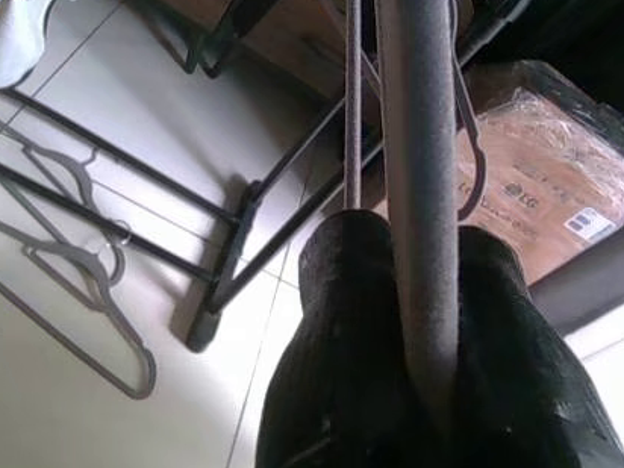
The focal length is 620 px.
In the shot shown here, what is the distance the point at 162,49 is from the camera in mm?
1286

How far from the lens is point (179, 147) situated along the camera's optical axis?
1.177 metres

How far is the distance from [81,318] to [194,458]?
0.258 m

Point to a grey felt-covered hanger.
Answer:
[411, 121]

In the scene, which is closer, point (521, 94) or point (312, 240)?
point (312, 240)

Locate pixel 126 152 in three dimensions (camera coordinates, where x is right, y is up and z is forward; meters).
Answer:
(-0.322, 0.143, 1.080)

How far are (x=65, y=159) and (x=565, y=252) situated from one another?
0.937 m

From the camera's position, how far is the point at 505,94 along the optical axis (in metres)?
0.997

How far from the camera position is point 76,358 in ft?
2.928

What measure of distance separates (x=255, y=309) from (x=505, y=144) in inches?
20.50

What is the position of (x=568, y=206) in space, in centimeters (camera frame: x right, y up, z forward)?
(47.7, 5.0, 111.5)

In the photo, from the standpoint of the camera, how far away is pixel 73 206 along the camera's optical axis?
3.217 feet

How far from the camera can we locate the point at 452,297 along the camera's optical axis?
61 mm

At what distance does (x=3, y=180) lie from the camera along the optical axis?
3.113ft

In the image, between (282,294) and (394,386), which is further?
(282,294)

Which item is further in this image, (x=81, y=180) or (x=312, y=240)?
(x=81, y=180)

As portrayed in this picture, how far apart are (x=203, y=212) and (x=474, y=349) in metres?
1.088

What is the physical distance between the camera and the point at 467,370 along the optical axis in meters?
0.061
